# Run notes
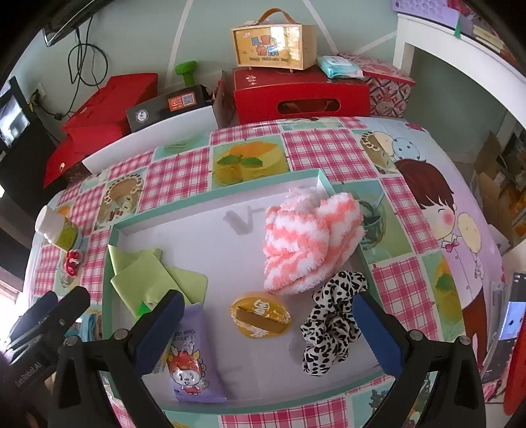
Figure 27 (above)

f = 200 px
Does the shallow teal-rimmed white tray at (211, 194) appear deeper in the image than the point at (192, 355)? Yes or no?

Yes.

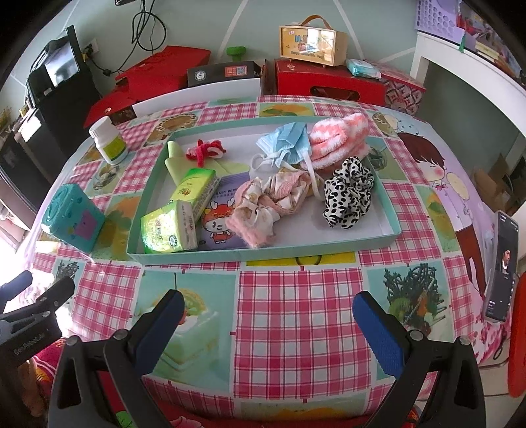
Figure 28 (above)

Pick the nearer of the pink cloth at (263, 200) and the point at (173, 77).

The pink cloth at (263, 200).

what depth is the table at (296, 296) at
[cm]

17.9 cm.

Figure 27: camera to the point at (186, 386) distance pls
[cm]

13.7 cm.

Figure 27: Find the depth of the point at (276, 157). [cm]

28.6 cm.

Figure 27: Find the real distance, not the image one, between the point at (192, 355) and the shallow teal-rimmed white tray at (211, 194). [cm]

17.6 cm.

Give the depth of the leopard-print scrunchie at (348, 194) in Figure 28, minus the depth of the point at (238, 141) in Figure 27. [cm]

-13.1 cm.

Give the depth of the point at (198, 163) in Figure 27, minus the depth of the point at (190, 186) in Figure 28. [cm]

8.9 cm.

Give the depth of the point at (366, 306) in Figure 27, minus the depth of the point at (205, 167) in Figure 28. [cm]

-17.4 cm.

